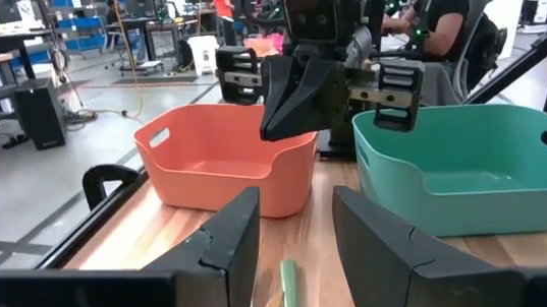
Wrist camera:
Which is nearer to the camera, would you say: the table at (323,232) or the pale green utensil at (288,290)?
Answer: It looks like the pale green utensil is nearer.
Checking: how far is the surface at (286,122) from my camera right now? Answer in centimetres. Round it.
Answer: 25 centimetres from the camera.
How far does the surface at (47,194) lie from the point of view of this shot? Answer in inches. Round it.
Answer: The depth is 92 inches.
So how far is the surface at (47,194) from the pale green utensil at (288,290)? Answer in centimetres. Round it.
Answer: That's roughly 256 centimetres.
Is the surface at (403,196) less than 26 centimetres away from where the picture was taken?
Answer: no
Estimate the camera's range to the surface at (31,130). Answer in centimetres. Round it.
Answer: The camera is 304 centimetres from the surface at (31,130).
